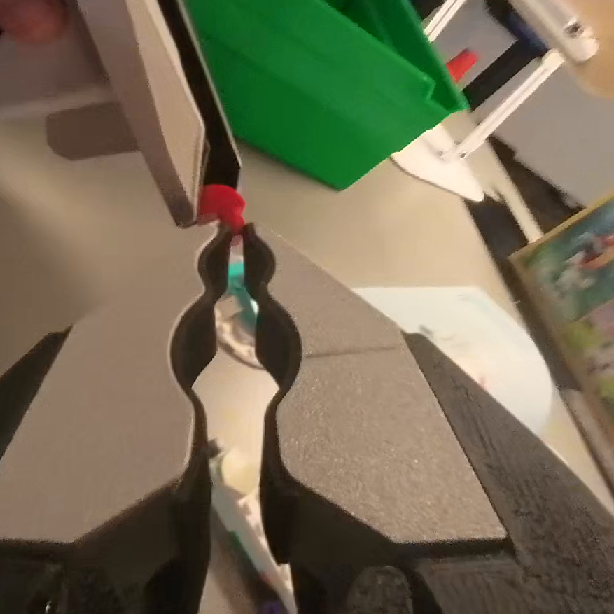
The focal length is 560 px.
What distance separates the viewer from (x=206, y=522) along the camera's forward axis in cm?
20.2

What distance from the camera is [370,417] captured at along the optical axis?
3.26 inches

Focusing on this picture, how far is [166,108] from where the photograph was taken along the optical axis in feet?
0.448

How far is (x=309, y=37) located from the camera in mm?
311

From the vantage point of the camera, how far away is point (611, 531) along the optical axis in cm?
7.2

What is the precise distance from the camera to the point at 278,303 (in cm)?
10.4

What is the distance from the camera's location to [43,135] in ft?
0.814

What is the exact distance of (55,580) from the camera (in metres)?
0.060

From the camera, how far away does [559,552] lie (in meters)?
0.069
